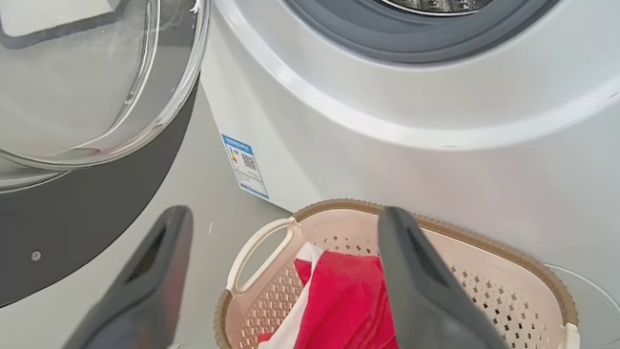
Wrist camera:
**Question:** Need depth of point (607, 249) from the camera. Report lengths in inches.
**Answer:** 15.5 in

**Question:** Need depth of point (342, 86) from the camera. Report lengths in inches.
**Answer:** 19.3 in

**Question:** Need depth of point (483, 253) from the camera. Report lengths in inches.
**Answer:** 18.3 in

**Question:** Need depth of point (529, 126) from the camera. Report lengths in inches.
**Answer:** 14.8 in

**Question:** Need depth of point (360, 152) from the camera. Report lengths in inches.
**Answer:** 20.1 in

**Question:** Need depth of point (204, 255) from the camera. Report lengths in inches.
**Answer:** 27.1 in

